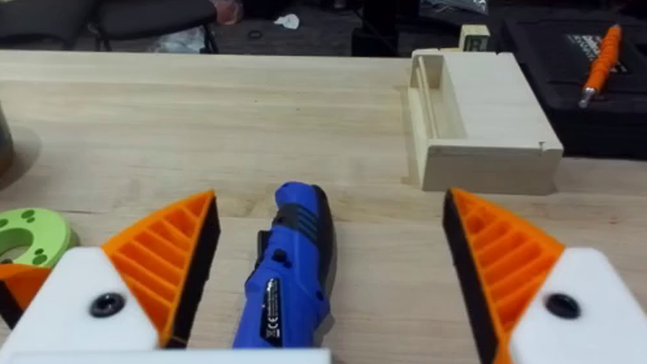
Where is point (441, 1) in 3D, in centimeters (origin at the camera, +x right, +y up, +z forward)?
(69.9, 107.3, 281.2)

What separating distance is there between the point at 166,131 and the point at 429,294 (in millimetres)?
321

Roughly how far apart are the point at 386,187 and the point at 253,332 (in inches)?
8.06

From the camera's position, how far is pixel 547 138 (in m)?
0.41

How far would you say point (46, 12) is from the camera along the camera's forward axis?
1726mm

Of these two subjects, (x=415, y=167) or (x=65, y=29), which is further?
(x=65, y=29)

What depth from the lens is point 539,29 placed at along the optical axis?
557mm

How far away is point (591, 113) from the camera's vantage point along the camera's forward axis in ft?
1.39

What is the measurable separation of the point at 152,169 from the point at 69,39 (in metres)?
1.47

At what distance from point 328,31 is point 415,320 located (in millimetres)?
2803

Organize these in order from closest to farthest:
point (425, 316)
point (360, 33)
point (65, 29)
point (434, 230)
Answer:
point (425, 316) → point (434, 230) → point (360, 33) → point (65, 29)

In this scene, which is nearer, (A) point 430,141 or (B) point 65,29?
(A) point 430,141

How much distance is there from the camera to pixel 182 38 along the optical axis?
2514 mm

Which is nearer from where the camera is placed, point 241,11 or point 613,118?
point 613,118

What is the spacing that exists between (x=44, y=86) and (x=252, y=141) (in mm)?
294

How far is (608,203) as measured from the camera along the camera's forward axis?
0.42 m

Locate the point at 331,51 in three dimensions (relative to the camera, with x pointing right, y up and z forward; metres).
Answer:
(0.048, 0.752, 2.720)

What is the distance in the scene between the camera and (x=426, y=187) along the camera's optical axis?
430 millimetres

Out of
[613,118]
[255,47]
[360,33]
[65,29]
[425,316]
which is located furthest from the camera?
[255,47]

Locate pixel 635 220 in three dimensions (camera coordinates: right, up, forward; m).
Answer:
(0.263, -0.032, 0.401)

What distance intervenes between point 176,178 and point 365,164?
0.592ft

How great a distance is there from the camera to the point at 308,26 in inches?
117.84

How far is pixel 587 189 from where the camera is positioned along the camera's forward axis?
1.418ft
